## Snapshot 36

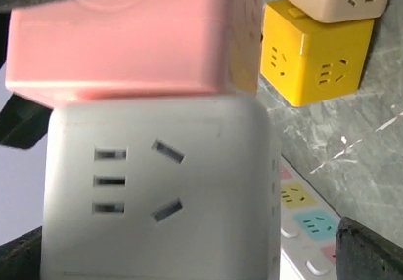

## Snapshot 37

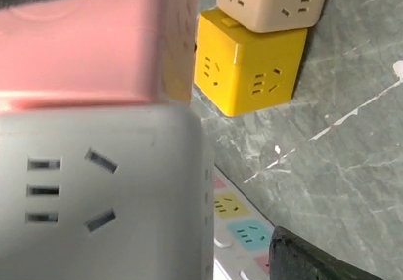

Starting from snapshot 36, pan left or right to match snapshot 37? right
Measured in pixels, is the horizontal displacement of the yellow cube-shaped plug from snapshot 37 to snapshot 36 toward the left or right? right
